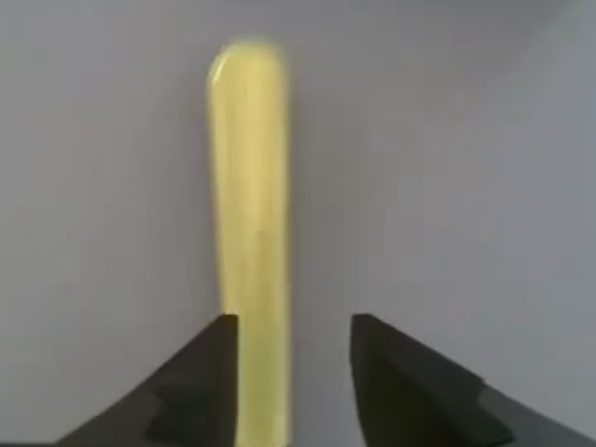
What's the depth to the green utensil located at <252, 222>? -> 4.9 inches.
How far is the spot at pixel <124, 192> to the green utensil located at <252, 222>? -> 1.3 inches.
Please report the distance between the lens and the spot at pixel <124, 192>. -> 5.2 inches.
